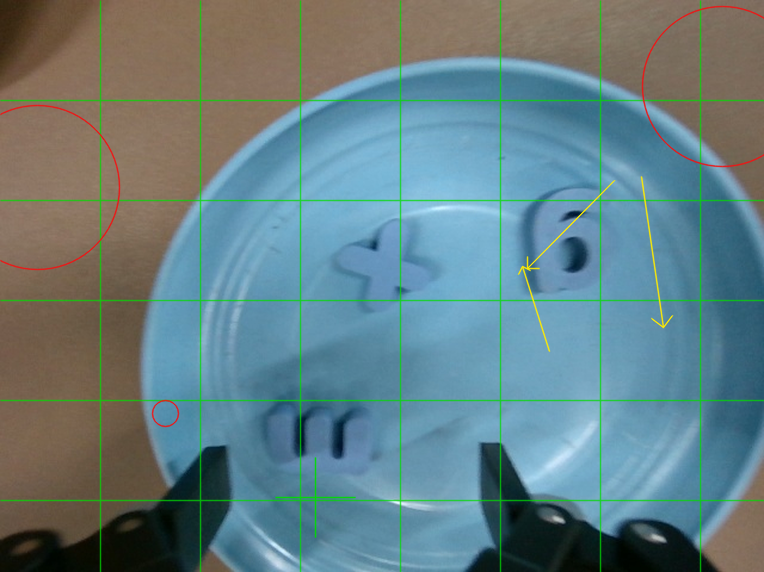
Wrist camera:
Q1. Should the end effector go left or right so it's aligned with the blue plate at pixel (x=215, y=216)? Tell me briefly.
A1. The blue plate at pixel (x=215, y=216)? left.

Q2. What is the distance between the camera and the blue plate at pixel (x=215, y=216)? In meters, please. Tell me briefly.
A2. Somewhere near 0.134 meters.

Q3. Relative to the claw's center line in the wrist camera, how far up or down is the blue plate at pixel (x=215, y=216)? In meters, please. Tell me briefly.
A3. The blue plate at pixel (x=215, y=216) is 0.084 meters up.

